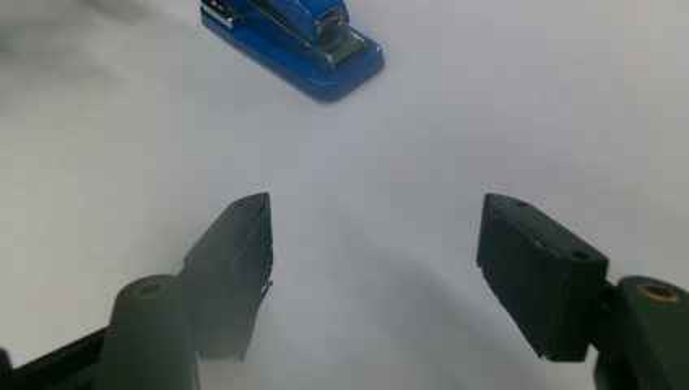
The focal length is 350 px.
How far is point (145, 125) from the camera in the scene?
0.189m

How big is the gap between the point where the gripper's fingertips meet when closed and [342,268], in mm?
36

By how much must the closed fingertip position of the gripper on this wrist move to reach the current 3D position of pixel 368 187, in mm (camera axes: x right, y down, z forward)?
(2, -10, 46)

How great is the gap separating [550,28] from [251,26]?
181mm

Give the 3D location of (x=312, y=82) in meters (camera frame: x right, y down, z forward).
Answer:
(-0.016, -0.059, 0.184)

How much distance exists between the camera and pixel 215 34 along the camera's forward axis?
231 millimetres

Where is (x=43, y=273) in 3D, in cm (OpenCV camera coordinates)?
(-12.5, 3.3, 14.6)

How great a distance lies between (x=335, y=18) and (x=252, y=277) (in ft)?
0.488

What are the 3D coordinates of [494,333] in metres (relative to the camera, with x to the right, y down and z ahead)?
(0.052, 0.048, 0.122)

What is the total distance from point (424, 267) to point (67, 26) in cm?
29.3

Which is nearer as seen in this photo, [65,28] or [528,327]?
[528,327]

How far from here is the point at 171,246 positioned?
0.149 metres

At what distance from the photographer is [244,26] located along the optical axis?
0.701 feet

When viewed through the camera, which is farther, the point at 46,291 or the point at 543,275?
the point at 46,291

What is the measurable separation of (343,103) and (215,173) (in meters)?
0.075

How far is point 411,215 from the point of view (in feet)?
0.490

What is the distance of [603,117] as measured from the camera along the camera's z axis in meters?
0.172

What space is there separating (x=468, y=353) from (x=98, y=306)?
0.458 feet

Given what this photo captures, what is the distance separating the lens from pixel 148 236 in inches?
5.99

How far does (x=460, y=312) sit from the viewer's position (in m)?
0.126

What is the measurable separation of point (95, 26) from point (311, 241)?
0.770 ft

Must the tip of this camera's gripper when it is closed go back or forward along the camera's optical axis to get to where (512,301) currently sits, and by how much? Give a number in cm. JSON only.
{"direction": "back", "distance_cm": 3.0}

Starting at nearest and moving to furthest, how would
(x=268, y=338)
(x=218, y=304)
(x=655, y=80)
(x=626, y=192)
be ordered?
(x=218, y=304) → (x=268, y=338) → (x=626, y=192) → (x=655, y=80)

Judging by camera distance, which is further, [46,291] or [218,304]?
[46,291]

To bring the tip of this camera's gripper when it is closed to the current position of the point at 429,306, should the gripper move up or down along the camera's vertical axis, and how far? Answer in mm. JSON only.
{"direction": "down", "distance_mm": 34}

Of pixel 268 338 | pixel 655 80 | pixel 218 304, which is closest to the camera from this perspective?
pixel 218 304

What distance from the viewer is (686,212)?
5.59 inches
